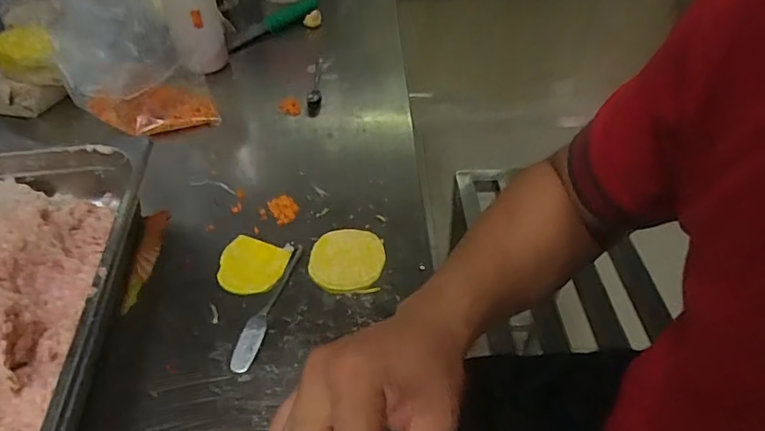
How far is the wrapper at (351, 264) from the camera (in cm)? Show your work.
Edge pixels: (308, 261), (386, 261)
True size ≈ 7.5 cm
Apparent size = 386 - 308 = 78 px
Focal length ≈ 530 px
Distance = focal length × true size / apparent size = 530 × 7.5 / 78 = 51.0 cm
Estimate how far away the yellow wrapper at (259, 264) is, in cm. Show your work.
Edge pixels: (219, 258), (283, 273)
True size ≈ 6.2 cm
Apparent size = √((283 - 219)² + (273 - 258)²) = 66 px
Distance = focal length × true size / apparent size = 530 × 6.2 / 66 = 49.8 cm
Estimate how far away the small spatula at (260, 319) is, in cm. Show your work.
Edge pixels: (296, 247), (240, 374)
True size ≈ 12.3 cm
Apparent size = √((296 - 240)² + (374 - 247)²) = 139 px
Distance = focal length × true size / apparent size = 530 × 12.3 / 139 = 46.9 cm
